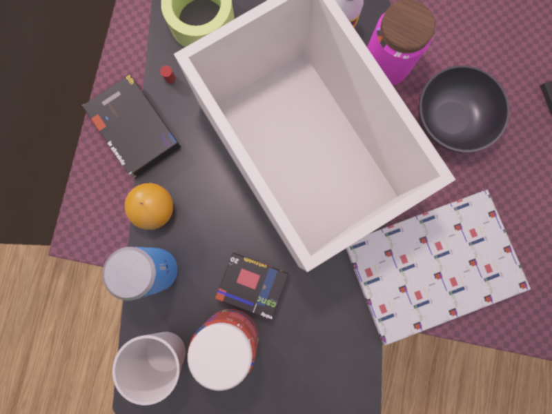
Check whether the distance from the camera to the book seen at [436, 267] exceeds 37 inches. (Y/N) N.
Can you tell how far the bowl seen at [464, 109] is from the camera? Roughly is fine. ~26 inches.
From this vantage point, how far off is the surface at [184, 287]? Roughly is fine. ~24 inches.
